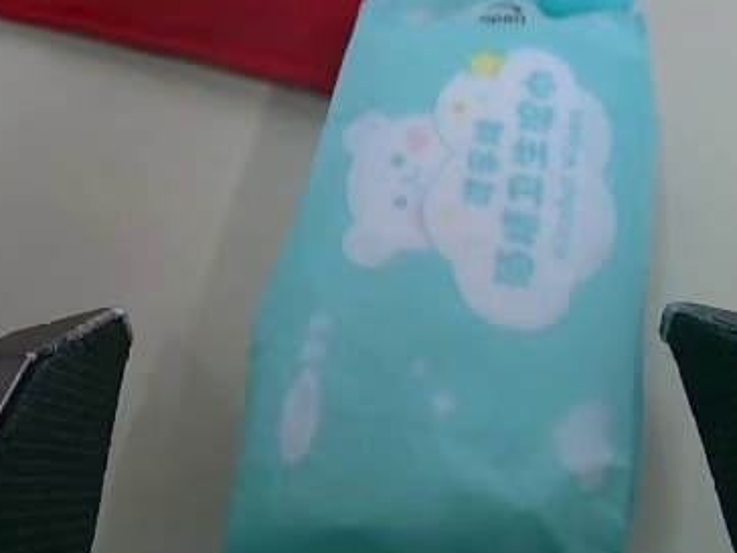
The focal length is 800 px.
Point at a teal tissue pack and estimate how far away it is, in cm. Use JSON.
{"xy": [472, 333], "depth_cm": 9.5}
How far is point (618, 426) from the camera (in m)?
0.091
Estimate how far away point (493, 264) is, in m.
0.099
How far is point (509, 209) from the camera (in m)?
0.103
